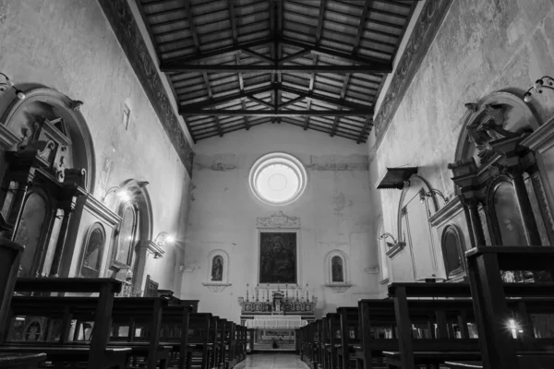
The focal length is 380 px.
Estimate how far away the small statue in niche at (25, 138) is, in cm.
592.4
